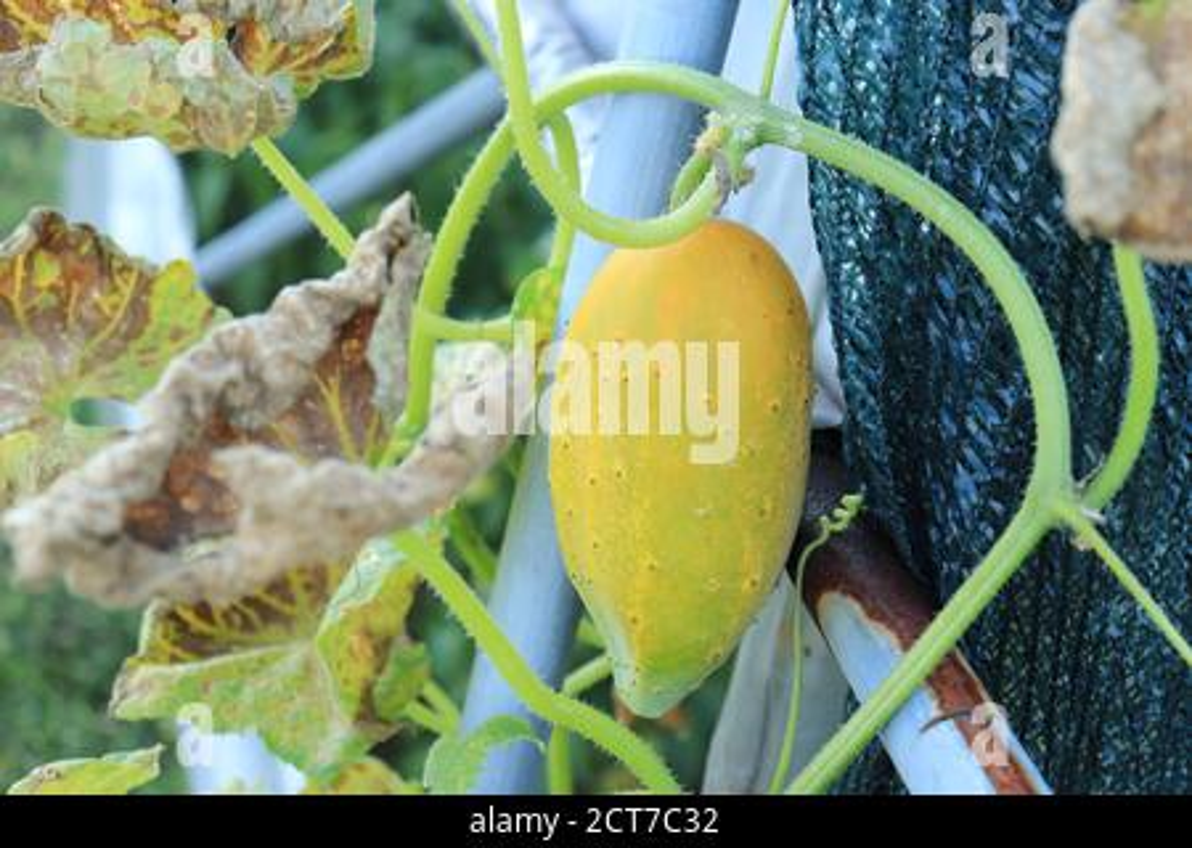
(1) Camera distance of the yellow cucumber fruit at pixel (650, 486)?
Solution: Depth: 75.3 cm.
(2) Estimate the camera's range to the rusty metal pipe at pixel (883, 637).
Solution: Looks like 79.0 cm.
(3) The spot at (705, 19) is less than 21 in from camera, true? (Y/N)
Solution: N
